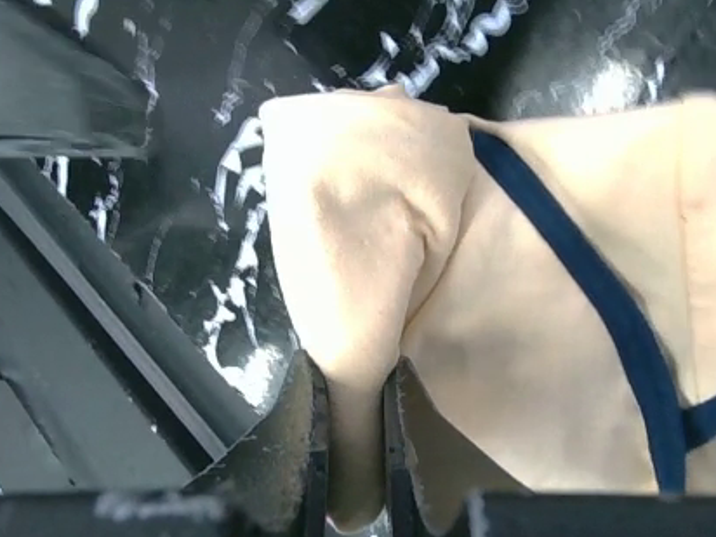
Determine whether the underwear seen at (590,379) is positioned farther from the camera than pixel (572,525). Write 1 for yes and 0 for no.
1

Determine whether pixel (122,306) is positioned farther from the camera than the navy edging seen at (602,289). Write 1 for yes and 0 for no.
1

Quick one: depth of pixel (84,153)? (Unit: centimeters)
12.8 centimeters

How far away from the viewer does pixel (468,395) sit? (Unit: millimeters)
149 millimeters

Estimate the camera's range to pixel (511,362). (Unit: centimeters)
14.5 centimeters

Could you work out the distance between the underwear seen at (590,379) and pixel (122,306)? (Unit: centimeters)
20.4 centimeters

